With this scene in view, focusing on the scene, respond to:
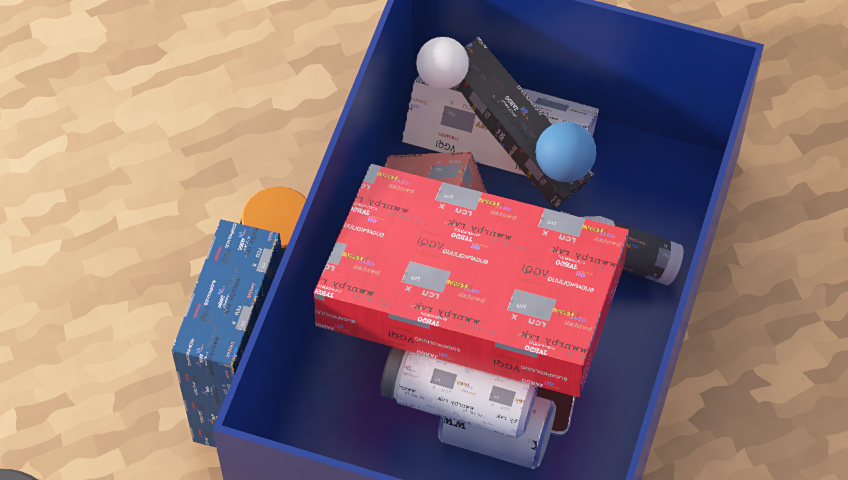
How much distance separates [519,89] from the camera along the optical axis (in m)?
2.423

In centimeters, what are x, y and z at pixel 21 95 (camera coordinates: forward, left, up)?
(256.8, 47.1, 16.9)

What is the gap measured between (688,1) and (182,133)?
0.625m

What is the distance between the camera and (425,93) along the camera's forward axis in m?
2.451

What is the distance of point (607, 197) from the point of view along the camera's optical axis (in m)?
2.493

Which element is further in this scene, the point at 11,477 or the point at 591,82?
the point at 591,82

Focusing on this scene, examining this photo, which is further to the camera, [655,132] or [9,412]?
[655,132]

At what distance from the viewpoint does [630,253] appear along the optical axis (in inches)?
94.05

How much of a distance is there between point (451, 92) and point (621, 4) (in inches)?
11.83

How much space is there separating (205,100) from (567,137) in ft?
1.528

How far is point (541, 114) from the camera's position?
2420 millimetres

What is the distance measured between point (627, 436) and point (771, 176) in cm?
37.2

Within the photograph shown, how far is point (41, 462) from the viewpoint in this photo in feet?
7.676

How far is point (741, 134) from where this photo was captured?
2.415m

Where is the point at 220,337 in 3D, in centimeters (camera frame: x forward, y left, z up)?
(216.5, 20.1, -9.6)

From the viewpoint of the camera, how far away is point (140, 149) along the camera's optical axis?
2531 mm
